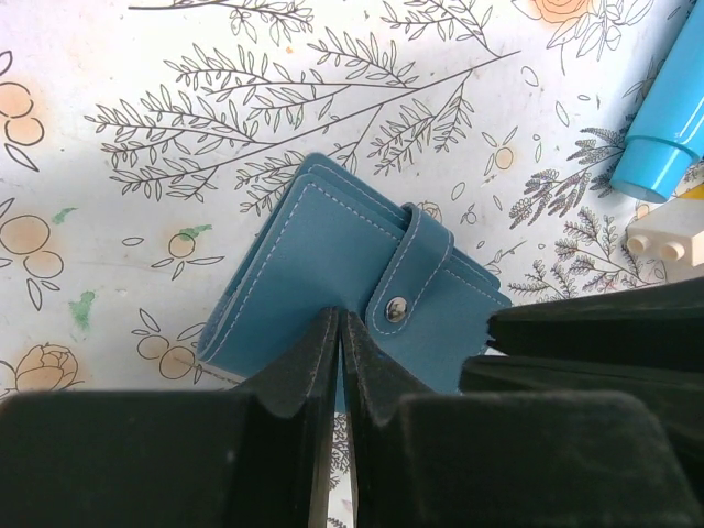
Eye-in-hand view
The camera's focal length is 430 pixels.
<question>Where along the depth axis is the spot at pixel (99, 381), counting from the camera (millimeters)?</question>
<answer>about 142 mm</answer>
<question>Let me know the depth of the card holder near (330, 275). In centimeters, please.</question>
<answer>about 15 cm</answer>
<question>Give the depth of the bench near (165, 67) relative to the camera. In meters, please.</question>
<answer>about 0.13 m</answer>
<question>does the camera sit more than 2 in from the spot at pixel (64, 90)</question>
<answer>yes</answer>
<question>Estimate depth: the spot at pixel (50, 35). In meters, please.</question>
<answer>about 0.11 m</answer>
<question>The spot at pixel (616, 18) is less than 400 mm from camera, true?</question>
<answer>yes</answer>
